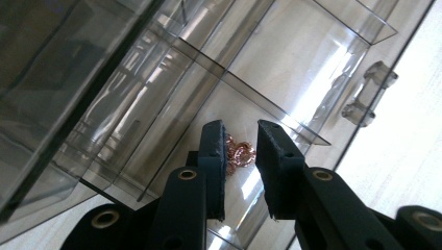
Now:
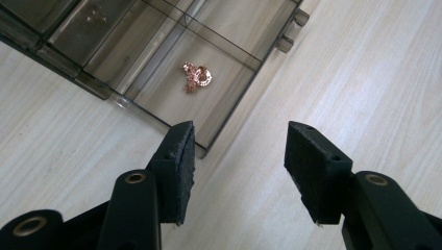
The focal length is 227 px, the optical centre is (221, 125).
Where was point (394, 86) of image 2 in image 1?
out of view
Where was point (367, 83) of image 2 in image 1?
out of view
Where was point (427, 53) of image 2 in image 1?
out of view
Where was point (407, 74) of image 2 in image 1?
out of view
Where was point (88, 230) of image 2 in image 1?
on the gripper
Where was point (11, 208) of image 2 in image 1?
out of view
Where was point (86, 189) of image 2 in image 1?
out of view
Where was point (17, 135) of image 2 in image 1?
out of view
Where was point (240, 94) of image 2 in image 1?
hidden
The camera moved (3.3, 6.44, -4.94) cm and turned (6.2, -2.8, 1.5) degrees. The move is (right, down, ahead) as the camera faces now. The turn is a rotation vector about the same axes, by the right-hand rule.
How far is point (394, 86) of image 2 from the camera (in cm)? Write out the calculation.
In image 1: out of view, so can't triangulate
Estimated depth ≈ 18.1 cm
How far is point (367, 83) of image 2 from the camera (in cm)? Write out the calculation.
In image 1: out of view, so can't triangulate
Estimated depth ≈ 18.0 cm
